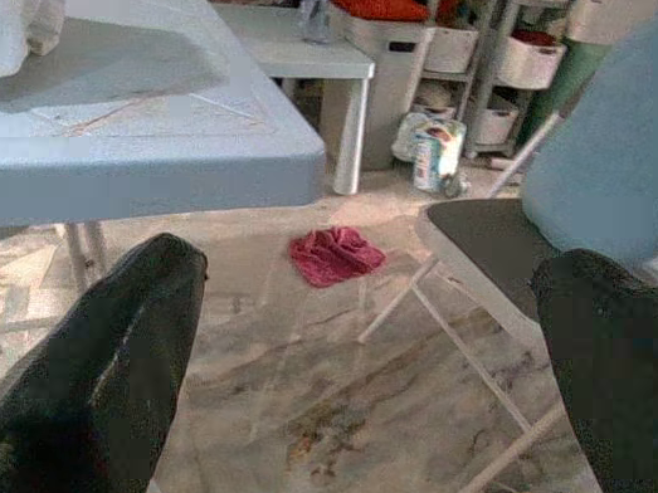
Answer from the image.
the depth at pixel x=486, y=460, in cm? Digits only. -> 102.7
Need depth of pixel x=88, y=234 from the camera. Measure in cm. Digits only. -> 84.2
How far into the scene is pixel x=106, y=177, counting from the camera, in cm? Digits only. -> 31.9
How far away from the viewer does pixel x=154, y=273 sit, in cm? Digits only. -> 7.9
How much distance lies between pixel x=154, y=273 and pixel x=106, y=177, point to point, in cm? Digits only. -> 26.9
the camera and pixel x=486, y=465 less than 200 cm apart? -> Yes
